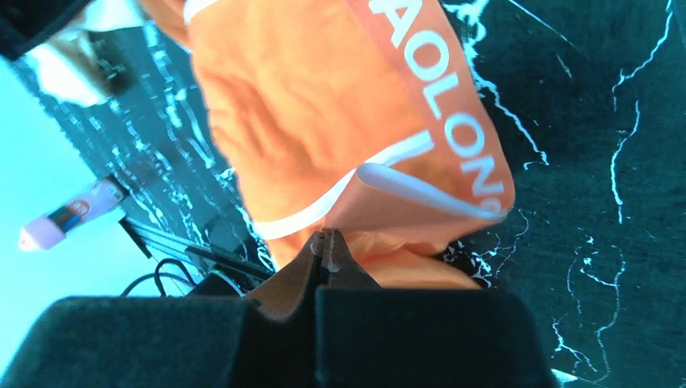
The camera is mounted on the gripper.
Prompt: For this photo, is the point at (40, 138) or the point at (372, 84) closer to the camera?
Response: The point at (372, 84)

Prompt: Determine whether the point at (511, 248) is positioned at a distance of less than 0.11m from the camera.
Response: No

Prompt: What is the distance between the camera and the point at (26, 311)? In metres, please. Roughly is fine.
Response: Around 0.53m

Prompt: I'd like the distance from the camera to the point at (169, 238). In metres, please. Roughly is fine.
Response: Around 0.54m

Prompt: Can you tell how far the point at (183, 225) is from the camera? In metres, please. Roughly is fine.
Response: Around 0.47m

Prompt: What distance separates the point at (225, 210) from the camera? In metres, please. Roughly is fine.
Response: Around 0.36m

